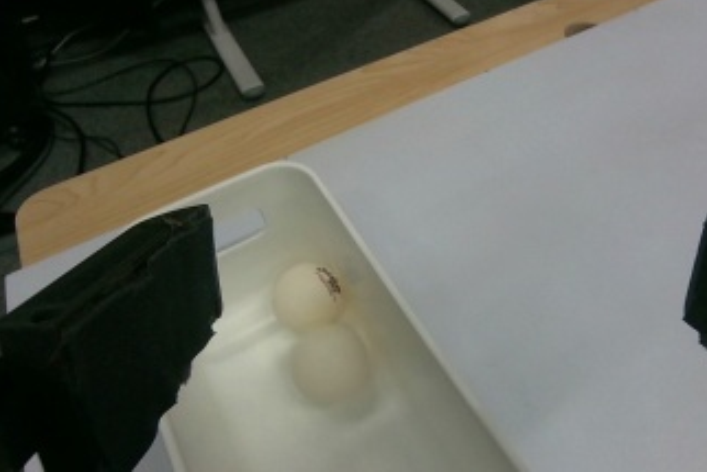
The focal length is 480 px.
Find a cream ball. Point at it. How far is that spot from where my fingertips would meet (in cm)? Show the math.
Where the fingertips would meet: at (449, 241), depth: about 11.4 cm
Cream ball: at (306, 290), depth: about 25.3 cm
Forward = object depth - fingertip depth = 25.3 - 11.4 = 13.9 cm
Right of the fingertips: about -6.4 cm
Down from the fingertips: about 3.6 cm
Total distance = sqrt(forward^2 + right^2 + down^2) = sqrt(13.9^2 + (-6.4)^2 + 3.6^2) = 15.7 cm
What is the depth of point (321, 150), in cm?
37.7
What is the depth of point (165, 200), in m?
0.38
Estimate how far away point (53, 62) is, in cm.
154.4
